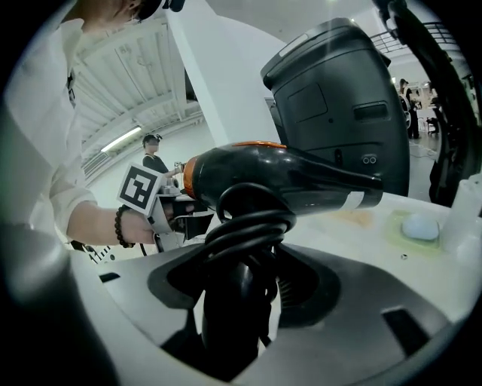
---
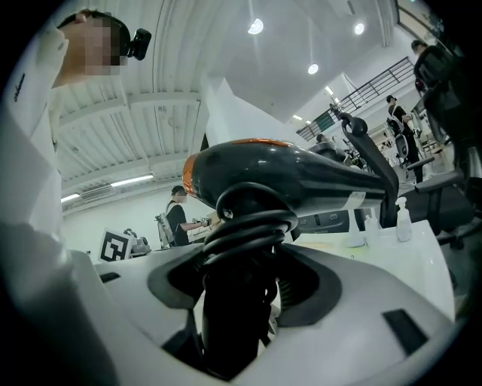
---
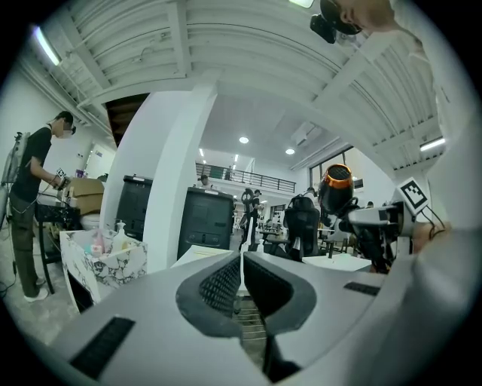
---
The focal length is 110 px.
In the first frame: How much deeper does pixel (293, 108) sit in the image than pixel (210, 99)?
Approx. 6 cm.

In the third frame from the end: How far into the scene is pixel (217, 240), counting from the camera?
Approx. 8 cm.

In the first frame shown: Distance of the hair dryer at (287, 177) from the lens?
Approx. 9 cm.

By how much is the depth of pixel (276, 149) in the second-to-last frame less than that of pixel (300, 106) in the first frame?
29 cm.

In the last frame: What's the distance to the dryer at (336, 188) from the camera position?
Approx. 19 cm.

